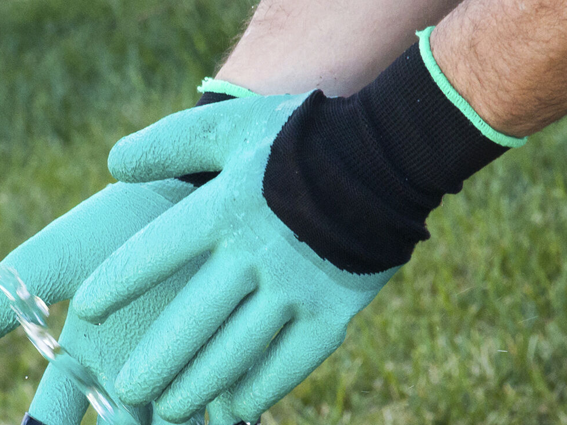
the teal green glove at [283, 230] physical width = 12.6 cm
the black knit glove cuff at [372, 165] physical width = 8.6 cm
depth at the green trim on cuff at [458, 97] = 64.5 cm
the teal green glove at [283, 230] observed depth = 65.8 cm
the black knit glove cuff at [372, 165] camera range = 65.1 cm
